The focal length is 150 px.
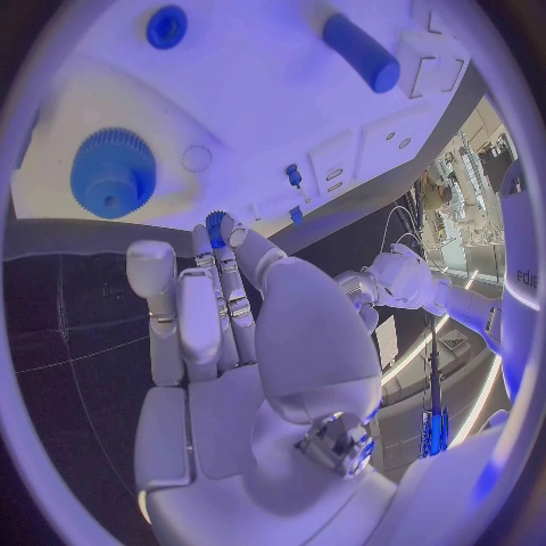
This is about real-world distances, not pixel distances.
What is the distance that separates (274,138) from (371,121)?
0.111 meters

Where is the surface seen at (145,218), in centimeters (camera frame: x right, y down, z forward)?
(-12.4, -4.3, 12.1)

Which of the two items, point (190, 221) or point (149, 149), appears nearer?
point (149, 149)

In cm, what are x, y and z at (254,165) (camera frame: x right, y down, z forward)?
(-1.3, -8.1, 13.1)

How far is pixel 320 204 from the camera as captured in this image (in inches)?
11.08

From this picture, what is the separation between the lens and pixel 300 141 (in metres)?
0.121

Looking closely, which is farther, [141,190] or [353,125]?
[353,125]

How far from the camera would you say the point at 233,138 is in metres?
0.087

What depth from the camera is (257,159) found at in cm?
12.6

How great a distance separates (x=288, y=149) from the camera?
12.7 cm

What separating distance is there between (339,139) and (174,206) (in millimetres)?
174

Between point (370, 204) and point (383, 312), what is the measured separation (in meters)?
0.857

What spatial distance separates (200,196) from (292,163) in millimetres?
100

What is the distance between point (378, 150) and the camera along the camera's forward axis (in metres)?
0.147

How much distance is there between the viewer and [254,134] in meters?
0.092

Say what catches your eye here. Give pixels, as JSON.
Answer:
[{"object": "blue toothed gear", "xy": [113, 172]}, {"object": "blue cylinder", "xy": [360, 51]}, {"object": "small blue ring", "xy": [167, 24]}]

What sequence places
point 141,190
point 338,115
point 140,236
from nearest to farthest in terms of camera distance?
point 141,190, point 338,115, point 140,236

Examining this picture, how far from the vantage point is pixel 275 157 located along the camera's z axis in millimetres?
132
